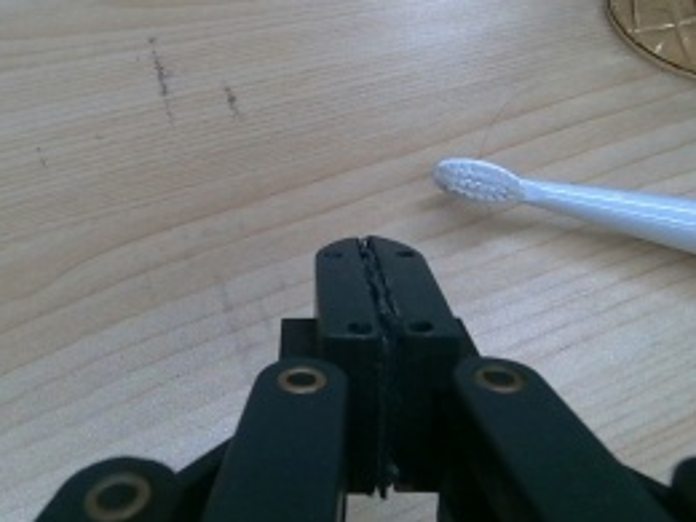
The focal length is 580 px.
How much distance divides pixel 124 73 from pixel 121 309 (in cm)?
8.8

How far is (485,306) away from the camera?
16.0 cm

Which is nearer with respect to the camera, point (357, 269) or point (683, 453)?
point (357, 269)

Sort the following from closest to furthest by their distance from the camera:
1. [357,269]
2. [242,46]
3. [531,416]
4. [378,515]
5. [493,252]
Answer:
[531,416], [357,269], [378,515], [493,252], [242,46]

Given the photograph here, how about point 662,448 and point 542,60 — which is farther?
point 542,60

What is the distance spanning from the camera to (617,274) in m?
0.169

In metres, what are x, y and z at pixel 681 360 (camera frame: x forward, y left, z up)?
(0.158, -0.086, -0.026)

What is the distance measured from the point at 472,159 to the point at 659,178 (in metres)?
0.058

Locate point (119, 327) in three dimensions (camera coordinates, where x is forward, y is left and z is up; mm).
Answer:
(148, 60, -18)

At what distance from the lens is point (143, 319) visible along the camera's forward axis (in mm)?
150

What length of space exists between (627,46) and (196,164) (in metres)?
0.158

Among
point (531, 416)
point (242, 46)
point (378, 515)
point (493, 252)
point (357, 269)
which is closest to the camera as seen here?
point (531, 416)

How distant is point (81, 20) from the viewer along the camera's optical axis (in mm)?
200

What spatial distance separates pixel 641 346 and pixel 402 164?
0.083 meters

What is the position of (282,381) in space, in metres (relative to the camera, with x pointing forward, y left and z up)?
(0.073, 0.008, -0.015)

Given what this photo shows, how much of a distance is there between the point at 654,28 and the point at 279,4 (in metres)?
0.130

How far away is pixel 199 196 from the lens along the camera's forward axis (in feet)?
0.555

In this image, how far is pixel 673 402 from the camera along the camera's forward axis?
15.2 centimetres

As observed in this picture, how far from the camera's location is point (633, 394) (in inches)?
6.00

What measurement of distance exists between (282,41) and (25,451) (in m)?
0.151

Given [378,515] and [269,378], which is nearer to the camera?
[269,378]

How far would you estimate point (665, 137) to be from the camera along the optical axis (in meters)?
0.194

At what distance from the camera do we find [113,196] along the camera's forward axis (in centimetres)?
16.6
